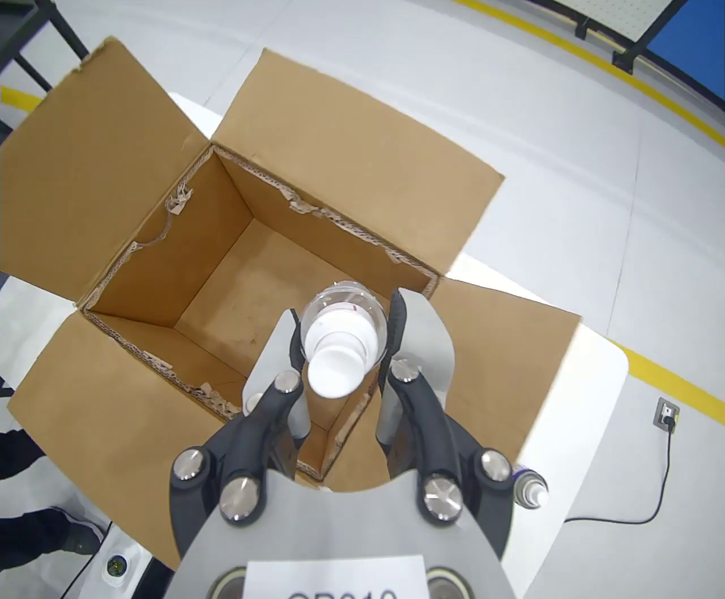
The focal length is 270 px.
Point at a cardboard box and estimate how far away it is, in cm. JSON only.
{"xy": [179, 244], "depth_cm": 33.7}
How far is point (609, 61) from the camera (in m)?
1.369
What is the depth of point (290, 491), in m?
0.061
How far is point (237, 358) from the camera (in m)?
0.403
